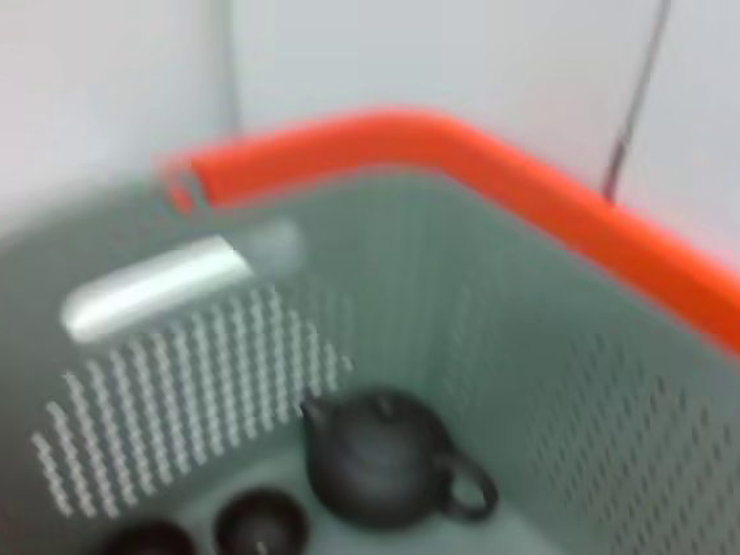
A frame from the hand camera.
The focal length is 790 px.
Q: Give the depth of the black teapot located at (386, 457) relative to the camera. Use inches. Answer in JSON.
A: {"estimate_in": 16.0}
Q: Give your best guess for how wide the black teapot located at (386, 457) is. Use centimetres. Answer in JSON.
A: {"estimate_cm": 8.4}
